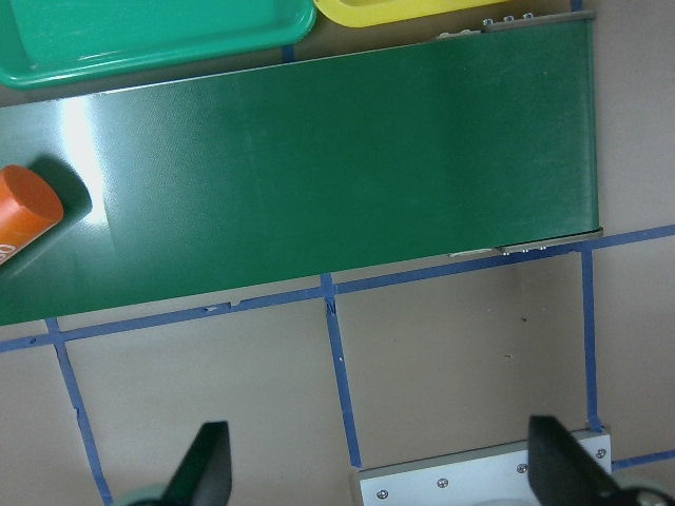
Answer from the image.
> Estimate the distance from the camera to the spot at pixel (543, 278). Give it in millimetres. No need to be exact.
444 millimeters, roughly.
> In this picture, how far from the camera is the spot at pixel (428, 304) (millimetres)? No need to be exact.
Roughly 443 millimeters.
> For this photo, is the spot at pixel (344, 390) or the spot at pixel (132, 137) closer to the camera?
The spot at pixel (132, 137) is in front.
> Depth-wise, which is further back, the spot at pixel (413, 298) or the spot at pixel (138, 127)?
That would be the spot at pixel (413, 298).
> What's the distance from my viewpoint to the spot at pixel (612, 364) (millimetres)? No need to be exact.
It's about 469 millimeters away.
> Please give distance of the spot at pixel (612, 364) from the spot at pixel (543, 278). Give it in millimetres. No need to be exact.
That's roughly 116 millimeters.
